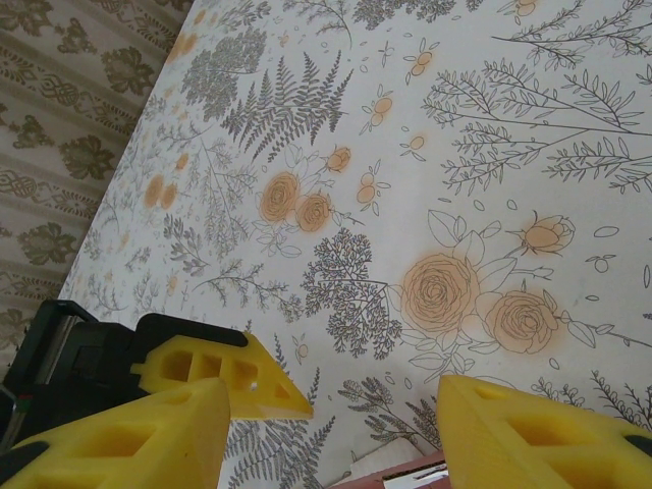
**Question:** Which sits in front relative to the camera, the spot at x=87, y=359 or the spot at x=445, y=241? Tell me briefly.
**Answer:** The spot at x=87, y=359.

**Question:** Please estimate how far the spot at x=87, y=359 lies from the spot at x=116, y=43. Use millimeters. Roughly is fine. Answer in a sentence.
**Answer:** I'd say 579mm.

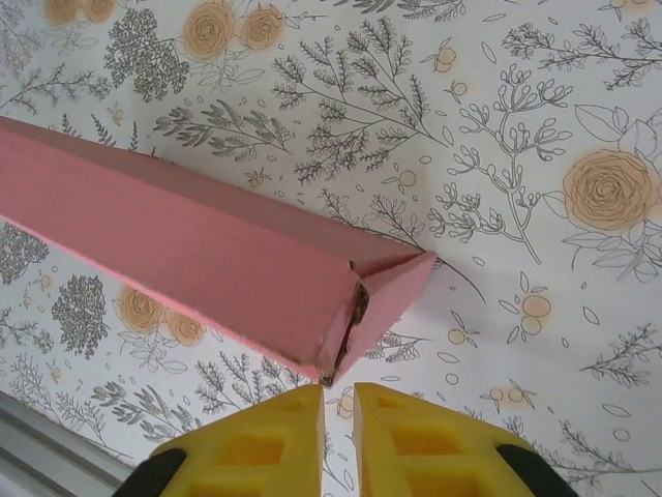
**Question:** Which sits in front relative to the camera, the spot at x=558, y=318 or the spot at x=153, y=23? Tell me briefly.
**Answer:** The spot at x=558, y=318.

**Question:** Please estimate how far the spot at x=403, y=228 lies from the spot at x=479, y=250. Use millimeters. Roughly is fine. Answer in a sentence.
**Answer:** I'd say 42mm.

